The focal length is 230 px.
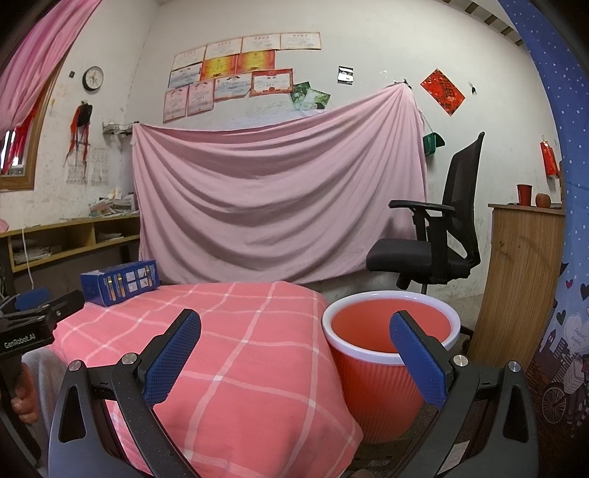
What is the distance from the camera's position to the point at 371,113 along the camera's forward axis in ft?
3.804

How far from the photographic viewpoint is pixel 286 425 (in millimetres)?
158

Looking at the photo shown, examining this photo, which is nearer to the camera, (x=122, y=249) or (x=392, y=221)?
(x=392, y=221)

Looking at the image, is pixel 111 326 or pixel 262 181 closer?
pixel 111 326

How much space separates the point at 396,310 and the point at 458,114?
5.351ft

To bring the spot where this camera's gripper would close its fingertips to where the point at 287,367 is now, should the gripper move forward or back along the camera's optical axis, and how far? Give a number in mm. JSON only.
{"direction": "forward", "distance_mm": 115}

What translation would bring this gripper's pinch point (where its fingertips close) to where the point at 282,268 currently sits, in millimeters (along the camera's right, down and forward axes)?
(-56, 93, 1153)

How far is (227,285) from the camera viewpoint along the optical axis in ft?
1.890

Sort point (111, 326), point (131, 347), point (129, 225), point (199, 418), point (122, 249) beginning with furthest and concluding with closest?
point (122, 249)
point (129, 225)
point (111, 326)
point (131, 347)
point (199, 418)

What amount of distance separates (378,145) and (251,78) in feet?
3.072

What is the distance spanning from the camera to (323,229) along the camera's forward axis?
126.3cm

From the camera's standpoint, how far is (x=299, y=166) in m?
1.233

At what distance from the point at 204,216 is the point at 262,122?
0.671m

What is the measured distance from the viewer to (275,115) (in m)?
1.216

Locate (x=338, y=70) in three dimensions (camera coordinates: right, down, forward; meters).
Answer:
(0.304, -1.159, 1.142)

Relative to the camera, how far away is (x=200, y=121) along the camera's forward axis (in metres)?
1.233

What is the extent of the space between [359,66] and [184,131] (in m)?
1.241

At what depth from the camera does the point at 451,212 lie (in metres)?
0.569

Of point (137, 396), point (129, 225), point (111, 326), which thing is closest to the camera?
point (137, 396)

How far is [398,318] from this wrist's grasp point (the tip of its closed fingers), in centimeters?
5.9

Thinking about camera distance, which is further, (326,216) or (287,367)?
(326,216)

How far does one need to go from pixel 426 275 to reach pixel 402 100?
1145mm

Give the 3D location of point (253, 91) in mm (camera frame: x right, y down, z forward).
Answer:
(-249, -991, 1193)

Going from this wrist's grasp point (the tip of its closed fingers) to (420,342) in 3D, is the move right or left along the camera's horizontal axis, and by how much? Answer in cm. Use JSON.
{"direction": "right", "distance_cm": 5.0}

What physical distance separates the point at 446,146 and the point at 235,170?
55.71 inches

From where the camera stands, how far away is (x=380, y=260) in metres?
0.789

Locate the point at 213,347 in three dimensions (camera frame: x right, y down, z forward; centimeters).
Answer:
(-10.9, 14.1, 27.5)
